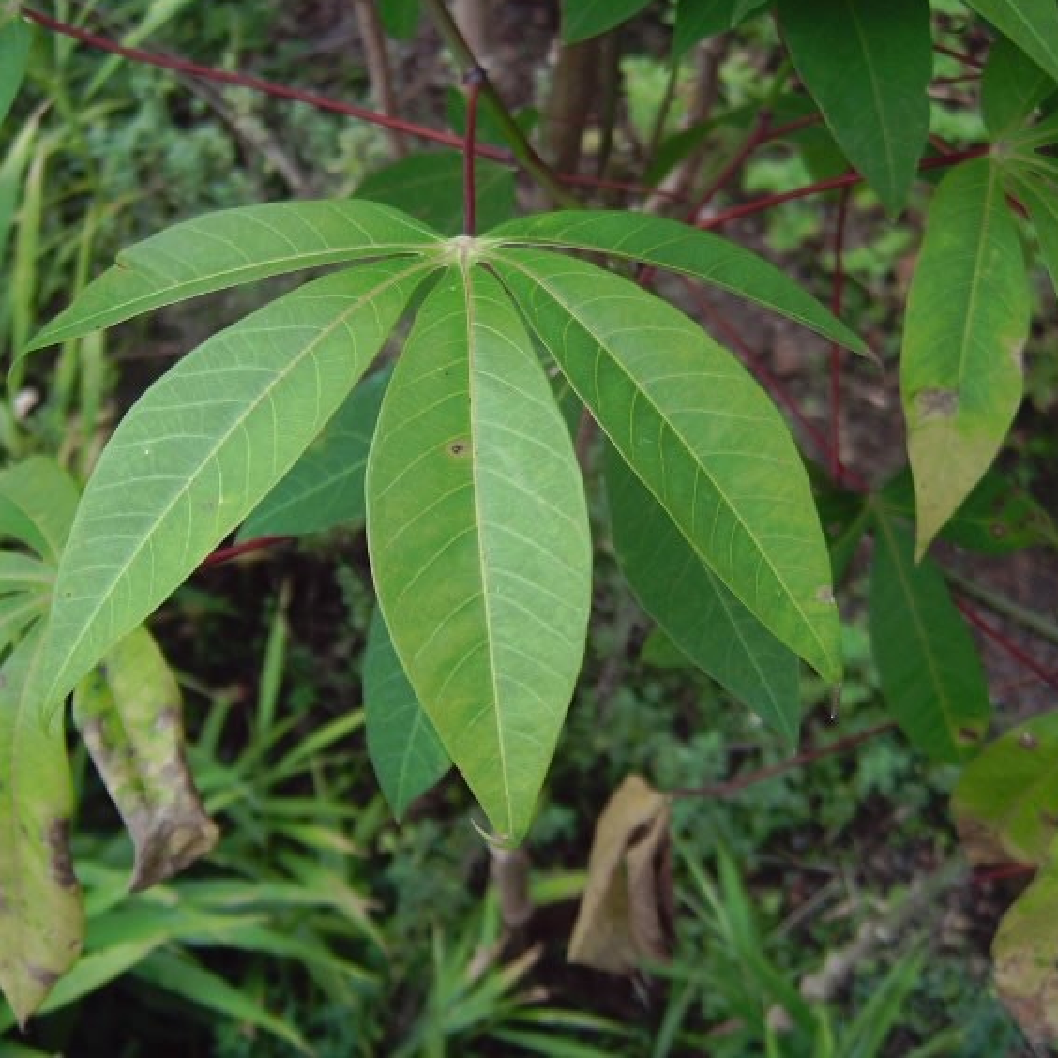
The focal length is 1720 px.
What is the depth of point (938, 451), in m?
0.476
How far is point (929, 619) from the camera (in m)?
0.664
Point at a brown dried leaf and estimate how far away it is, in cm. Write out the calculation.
Location: (145, 756)
Edges: (117, 646), (173, 875)
Span in pixels = sqrt((173 - 117)^2 + (875 - 646)^2) = 236 px
Actual span: about 7.3 cm
Distance = focal length * actual span / span in pixels = 1720 * 7.3 / 236 = 53.2 cm
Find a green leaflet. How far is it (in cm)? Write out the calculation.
Location: (481, 541)
Edges: (458, 265), (514, 839)
Span in pixels = sqrt((514 - 458)^2 + (839 - 265)^2) = 577 px
Actual span: about 13.3 cm
Distance = focal length * actual span / span in pixels = 1720 * 13.3 / 577 = 39.6 cm
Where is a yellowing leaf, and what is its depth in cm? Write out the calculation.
Location: (961, 340)
Edges: (923, 550), (983, 160)
Span in pixels = sqrt((983 - 923)^2 + (550 - 160)^2) = 395 px
Actual span: about 11.2 cm
Distance = focal length * actual span / span in pixels = 1720 * 11.2 / 395 = 48.8 cm
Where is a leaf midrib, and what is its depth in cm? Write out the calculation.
Location: (216, 449)
Edges: (55, 678), (423, 261)
Span in pixels = sqrt((423 - 55)^2 + (678 - 261)^2) = 556 px
Actual span: about 13.1 cm
Distance = focal length * actual span / span in pixels = 1720 * 13.1 / 556 = 40.5 cm
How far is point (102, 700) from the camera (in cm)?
54.1
